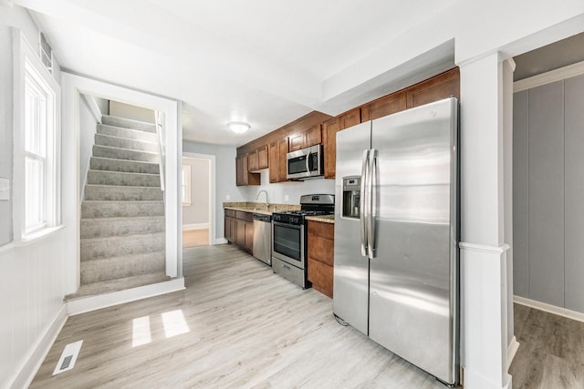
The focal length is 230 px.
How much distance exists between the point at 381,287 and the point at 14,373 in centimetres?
241

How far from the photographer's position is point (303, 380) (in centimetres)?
151

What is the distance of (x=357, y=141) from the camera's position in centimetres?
200

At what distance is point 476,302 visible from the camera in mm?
1429

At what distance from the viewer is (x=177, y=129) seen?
292cm

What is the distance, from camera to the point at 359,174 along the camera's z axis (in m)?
1.98

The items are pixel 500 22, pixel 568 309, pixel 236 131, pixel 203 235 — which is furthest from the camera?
pixel 203 235

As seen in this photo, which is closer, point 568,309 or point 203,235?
point 568,309

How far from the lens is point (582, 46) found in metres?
1.94

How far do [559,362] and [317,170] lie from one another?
272cm

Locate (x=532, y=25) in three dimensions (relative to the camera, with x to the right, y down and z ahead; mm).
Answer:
(1330, -934, 1257)

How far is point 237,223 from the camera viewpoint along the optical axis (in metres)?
4.84

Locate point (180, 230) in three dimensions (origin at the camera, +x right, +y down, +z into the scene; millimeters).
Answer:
(-1444, 460, 2936)

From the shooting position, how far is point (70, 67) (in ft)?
7.39

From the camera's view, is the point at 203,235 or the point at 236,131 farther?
the point at 203,235

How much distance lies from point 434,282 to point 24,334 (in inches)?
106

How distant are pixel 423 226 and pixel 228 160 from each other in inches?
194

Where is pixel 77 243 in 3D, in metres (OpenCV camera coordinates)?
(-2.26, 0.52, 2.39)

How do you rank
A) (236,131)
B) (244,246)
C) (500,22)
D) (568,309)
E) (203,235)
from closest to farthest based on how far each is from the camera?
(500,22)
(568,309)
(236,131)
(244,246)
(203,235)

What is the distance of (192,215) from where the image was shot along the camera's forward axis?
298 inches

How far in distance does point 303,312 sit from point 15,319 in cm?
211

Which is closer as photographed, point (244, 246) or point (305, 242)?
point (305, 242)

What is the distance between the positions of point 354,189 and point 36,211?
9.27ft
